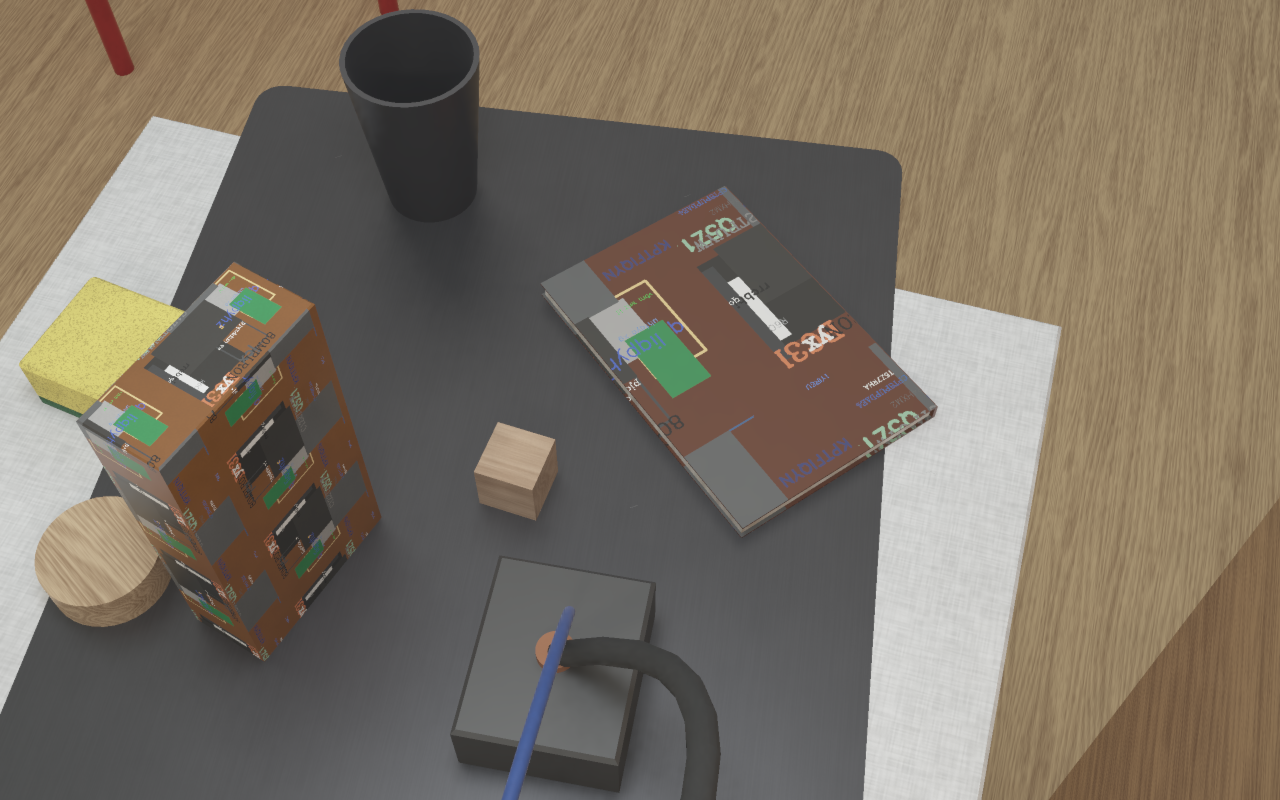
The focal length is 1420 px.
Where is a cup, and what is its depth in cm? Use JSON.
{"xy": [422, 133], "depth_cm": 73.8}
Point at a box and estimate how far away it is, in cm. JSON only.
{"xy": [239, 457], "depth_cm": 55.9}
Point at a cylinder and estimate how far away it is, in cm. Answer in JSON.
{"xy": [99, 564], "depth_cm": 66.4}
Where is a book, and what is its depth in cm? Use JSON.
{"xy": [737, 358], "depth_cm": 74.4}
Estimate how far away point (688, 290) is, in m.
0.77
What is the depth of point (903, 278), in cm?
178.4
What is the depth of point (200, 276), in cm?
78.7
